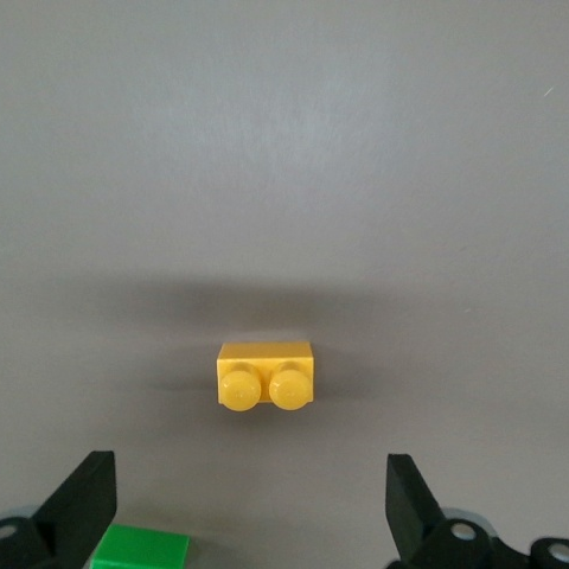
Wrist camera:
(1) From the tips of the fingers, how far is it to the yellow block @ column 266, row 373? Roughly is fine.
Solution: The gap is 14 cm.
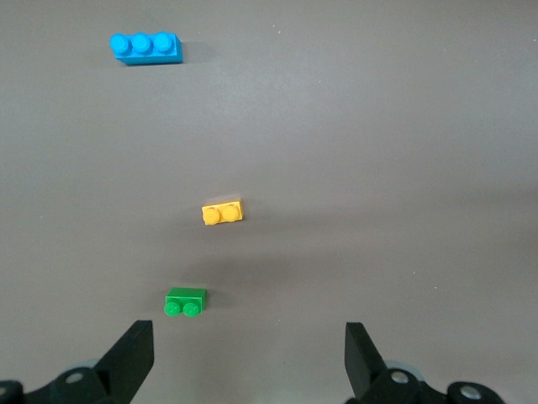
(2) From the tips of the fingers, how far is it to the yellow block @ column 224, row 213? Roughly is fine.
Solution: The gap is 38 cm.
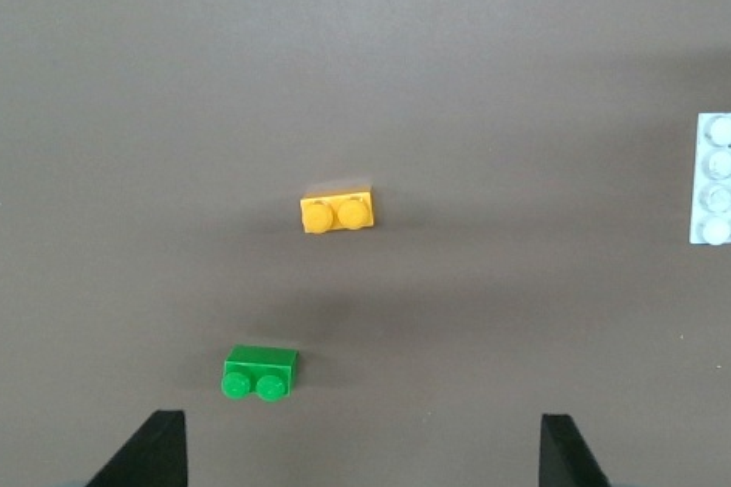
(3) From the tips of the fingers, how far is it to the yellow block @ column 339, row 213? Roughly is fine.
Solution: The gap is 37 cm.
